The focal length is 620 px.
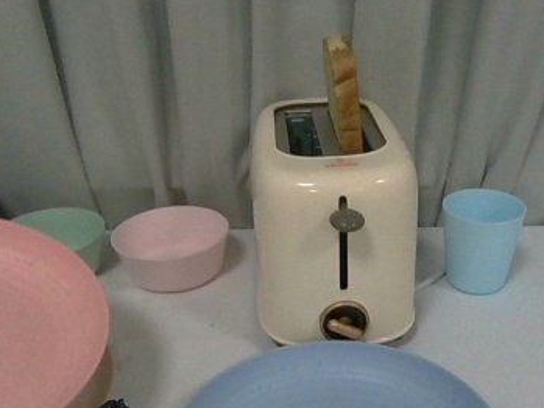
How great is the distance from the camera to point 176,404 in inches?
18.81

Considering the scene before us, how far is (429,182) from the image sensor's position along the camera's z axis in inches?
26.68

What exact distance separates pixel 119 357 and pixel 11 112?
0.296 metres

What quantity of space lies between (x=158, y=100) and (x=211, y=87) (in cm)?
5.8

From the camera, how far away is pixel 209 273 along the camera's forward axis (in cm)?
63.2

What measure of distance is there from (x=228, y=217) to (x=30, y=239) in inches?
10.27

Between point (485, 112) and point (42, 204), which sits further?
point (42, 204)

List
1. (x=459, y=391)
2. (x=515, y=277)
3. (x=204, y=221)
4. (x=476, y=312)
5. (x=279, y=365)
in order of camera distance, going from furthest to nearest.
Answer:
(x=204, y=221) > (x=515, y=277) > (x=476, y=312) > (x=279, y=365) > (x=459, y=391)

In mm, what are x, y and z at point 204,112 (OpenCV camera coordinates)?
(-68, -92, 652)

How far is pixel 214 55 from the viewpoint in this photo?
62.2cm

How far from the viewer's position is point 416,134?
2.132 feet

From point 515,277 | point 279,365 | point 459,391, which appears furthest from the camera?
point 515,277

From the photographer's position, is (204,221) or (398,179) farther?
(204,221)

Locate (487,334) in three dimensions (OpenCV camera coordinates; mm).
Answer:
(191, 115, 533)

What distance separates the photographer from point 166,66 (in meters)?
0.645

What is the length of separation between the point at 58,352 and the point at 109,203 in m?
0.307

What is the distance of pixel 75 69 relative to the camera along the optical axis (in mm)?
654

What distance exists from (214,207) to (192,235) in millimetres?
44

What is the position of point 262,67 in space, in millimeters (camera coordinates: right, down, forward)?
(-8, -132, 623)

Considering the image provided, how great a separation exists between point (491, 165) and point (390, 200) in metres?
0.251

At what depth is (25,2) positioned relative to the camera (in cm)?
61.4

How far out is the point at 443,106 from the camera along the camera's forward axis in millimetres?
637

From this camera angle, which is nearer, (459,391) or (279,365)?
(459,391)
